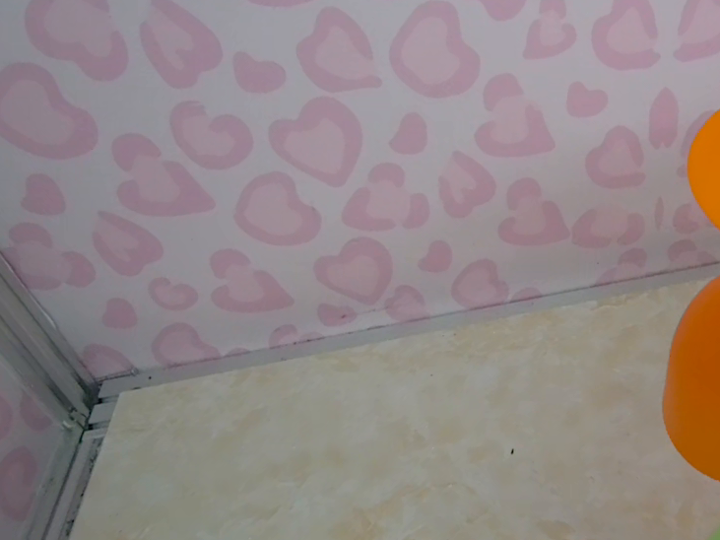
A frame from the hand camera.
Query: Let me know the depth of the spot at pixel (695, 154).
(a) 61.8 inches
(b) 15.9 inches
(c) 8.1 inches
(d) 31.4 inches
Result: (c) 8.1 inches
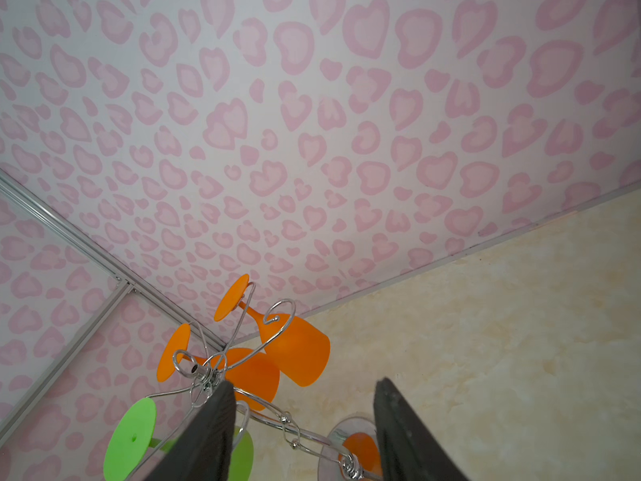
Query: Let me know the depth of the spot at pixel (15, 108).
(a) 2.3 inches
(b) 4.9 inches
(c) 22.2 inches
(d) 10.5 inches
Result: (c) 22.2 inches
